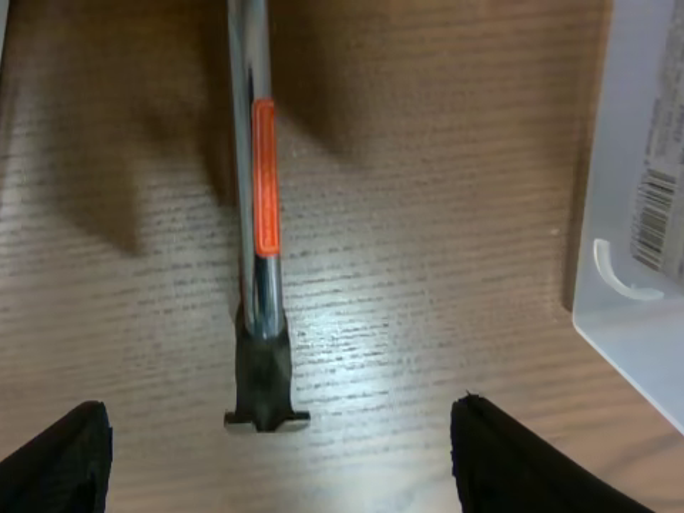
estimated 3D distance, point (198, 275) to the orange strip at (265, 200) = 5.1 cm.
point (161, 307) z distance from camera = 14.0 cm.
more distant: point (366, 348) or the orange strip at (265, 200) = Point (366, 348).
